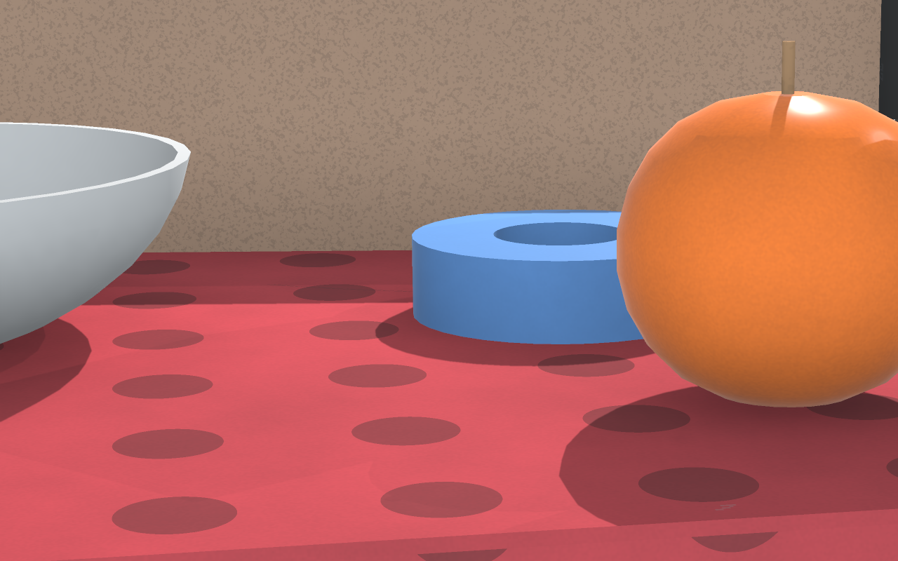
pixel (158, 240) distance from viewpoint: 23.4 in
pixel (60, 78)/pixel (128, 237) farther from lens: Pixel (60, 78)
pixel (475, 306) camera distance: 18.9 in
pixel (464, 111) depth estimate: 23.0 in
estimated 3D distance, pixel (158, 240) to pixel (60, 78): 2.1 in
